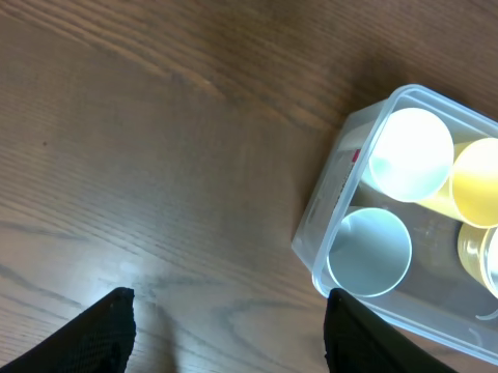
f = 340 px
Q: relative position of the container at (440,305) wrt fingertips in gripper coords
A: Right 25.6 centimeters, then down 22.8 centimeters, then forward 22.4 centimeters.
